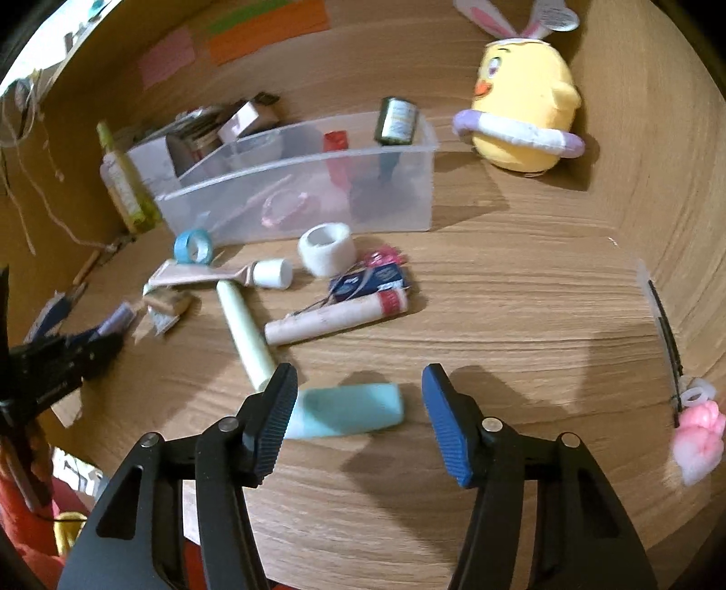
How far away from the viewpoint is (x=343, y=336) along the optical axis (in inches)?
6.44

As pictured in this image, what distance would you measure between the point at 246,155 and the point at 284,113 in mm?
121

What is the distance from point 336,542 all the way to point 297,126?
1.263 ft

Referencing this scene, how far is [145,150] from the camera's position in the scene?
0.282 metres

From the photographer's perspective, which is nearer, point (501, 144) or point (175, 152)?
point (501, 144)

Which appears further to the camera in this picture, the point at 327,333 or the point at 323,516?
the point at 327,333

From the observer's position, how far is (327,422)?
0.388 ft

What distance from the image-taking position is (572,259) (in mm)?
173

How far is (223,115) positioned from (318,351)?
0.375 m

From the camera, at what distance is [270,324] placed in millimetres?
162

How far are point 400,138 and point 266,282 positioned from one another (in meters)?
0.194

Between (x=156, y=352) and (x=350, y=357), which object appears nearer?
(x=350, y=357)

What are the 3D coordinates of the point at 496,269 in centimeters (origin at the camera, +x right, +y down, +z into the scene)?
(9.7, -2.3, 17.9)

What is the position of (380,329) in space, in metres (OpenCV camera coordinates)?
(0.013, 0.016, 0.163)

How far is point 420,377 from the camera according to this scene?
0.138 m

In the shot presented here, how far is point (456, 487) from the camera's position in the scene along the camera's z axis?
97 mm

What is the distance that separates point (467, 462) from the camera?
62 mm
